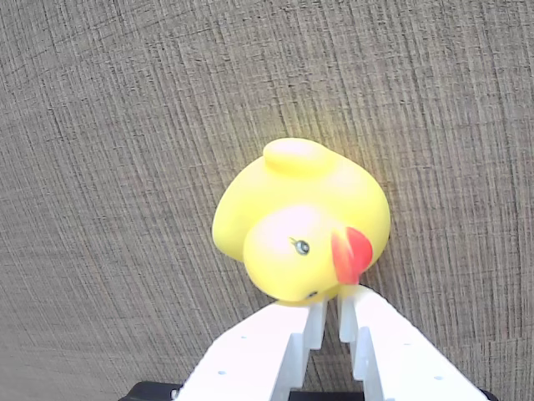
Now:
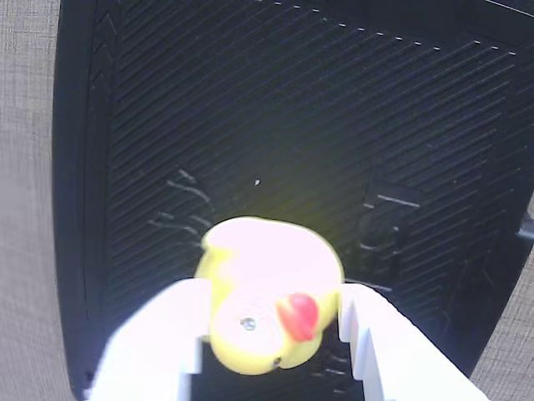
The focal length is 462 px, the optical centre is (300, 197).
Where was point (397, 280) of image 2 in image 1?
out of view
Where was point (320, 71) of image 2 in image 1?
out of view
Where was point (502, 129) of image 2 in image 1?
out of view
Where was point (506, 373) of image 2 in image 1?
out of view
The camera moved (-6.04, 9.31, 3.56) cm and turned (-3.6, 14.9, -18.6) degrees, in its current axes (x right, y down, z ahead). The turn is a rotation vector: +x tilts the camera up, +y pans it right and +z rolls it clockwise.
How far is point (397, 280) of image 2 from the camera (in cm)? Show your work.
Same point in image 1: out of view, so can't triangulate
Depth by eye ≈ 13.1 cm
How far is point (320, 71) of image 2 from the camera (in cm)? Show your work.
Same point in image 1: out of view, so can't triangulate
Depth by eye ≈ 10.8 cm
